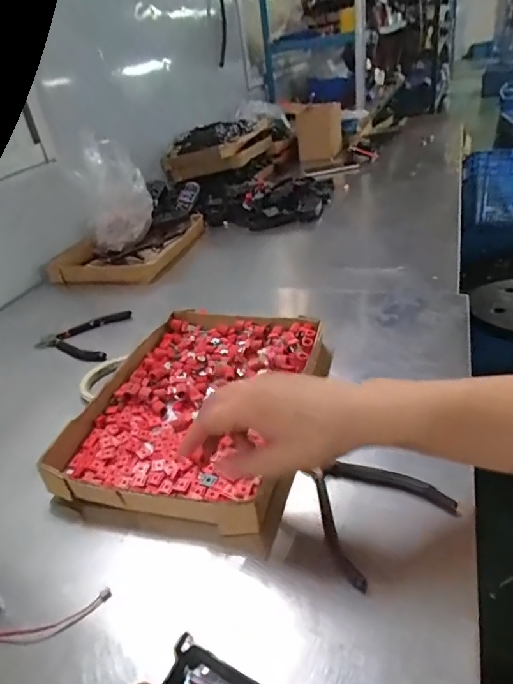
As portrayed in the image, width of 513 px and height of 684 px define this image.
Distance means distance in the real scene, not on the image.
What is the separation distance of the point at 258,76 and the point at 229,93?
31.3 cm

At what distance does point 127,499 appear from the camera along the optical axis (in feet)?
1.442

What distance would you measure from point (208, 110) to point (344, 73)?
0.916m

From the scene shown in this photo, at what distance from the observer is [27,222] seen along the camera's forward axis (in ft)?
4.339

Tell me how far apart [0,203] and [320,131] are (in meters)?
1.054

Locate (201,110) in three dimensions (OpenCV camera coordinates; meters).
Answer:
(-0.195, -0.817, 1.692)

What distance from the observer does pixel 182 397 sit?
0.560 m

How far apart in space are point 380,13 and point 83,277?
6.581ft

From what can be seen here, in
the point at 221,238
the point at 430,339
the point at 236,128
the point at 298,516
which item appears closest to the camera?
the point at 298,516

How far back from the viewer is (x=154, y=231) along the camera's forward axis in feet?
3.797

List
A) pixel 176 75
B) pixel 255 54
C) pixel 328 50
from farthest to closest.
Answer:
pixel 328 50 → pixel 255 54 → pixel 176 75

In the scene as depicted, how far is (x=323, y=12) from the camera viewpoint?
6.451ft

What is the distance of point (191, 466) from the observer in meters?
0.476

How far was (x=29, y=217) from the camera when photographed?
1318 millimetres

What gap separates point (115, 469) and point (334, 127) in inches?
59.46

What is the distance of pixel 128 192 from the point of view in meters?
1.041

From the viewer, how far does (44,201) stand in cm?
130.7

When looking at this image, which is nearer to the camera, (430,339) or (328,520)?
(328,520)

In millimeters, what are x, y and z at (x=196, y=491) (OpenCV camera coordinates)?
(-56, 139, 446)

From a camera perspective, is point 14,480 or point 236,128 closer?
point 14,480

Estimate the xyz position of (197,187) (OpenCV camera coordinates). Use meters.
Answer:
(-0.155, -0.406, 1.262)

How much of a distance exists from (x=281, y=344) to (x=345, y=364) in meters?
0.084

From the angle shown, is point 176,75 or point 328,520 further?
point 176,75
